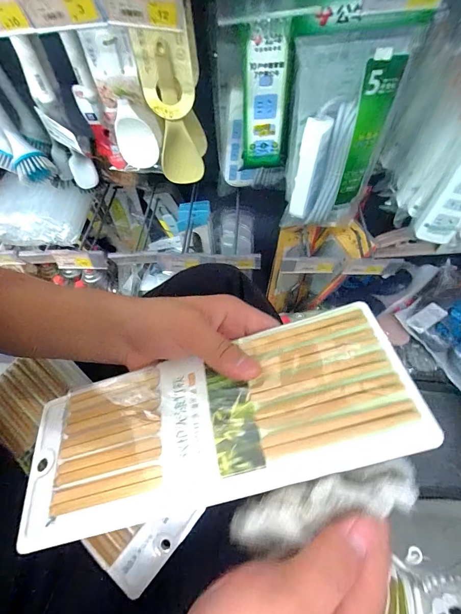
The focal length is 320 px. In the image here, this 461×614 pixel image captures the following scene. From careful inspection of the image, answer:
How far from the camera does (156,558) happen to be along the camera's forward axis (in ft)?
1.055

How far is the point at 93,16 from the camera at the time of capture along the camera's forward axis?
32.2 cm

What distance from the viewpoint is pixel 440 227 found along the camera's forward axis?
50.3cm

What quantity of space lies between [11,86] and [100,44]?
26.0cm

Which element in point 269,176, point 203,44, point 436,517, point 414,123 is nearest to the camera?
point 203,44

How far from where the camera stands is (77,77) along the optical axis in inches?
19.83

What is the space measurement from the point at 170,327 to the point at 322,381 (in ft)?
0.369

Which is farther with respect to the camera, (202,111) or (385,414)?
(202,111)

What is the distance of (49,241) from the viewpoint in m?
0.639

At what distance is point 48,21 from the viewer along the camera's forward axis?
32.8 cm

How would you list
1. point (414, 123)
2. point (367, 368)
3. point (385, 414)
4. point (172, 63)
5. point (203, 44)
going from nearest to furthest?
1. point (385, 414)
2. point (367, 368)
3. point (172, 63)
4. point (203, 44)
5. point (414, 123)

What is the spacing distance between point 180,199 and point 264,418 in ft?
2.143

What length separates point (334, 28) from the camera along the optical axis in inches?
15.27

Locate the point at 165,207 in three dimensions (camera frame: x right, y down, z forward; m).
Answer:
(-0.160, -0.247, 0.786)

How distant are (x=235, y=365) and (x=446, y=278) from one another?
94.1 centimetres

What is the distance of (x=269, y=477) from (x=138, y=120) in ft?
1.720

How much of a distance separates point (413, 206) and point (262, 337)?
44.3 centimetres

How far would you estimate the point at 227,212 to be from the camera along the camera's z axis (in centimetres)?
71.9

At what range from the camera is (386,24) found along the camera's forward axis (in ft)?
1.249

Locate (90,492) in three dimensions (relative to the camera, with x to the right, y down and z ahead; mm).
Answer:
(-93, 123, 210)

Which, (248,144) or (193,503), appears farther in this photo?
(248,144)

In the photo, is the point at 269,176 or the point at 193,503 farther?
the point at 269,176

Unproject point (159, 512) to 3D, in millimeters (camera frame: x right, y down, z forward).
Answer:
(-45, 131, 202)
